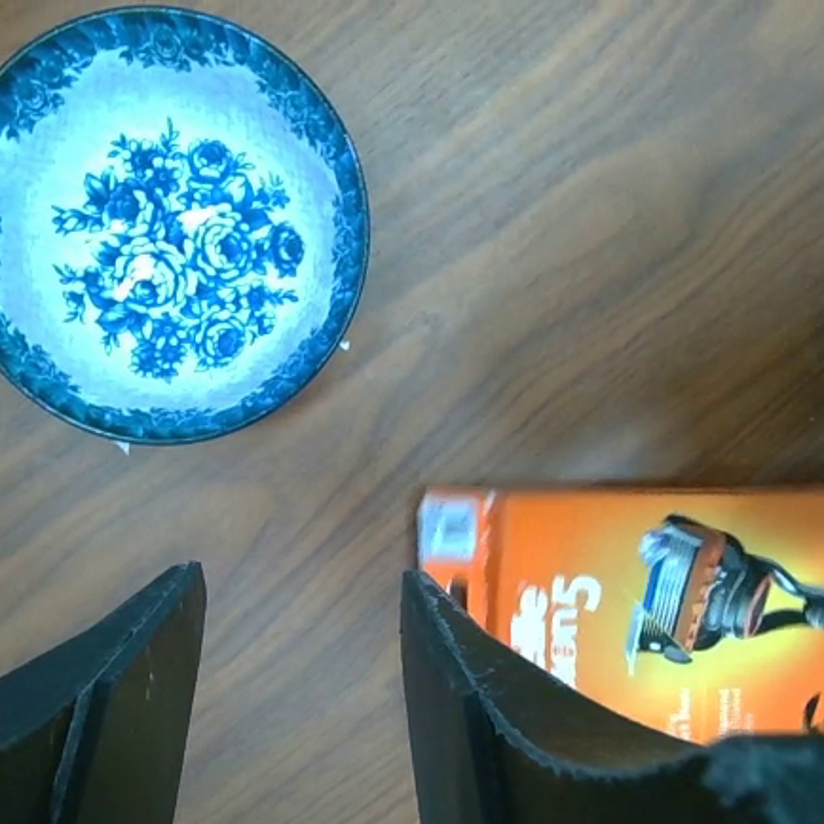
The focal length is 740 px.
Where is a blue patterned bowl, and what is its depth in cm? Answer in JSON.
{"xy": [158, 219], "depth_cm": 24.0}
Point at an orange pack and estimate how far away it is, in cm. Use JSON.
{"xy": [711, 616], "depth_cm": 26.1}
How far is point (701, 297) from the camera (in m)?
0.27
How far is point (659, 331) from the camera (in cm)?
27.1
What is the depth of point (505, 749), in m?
0.07
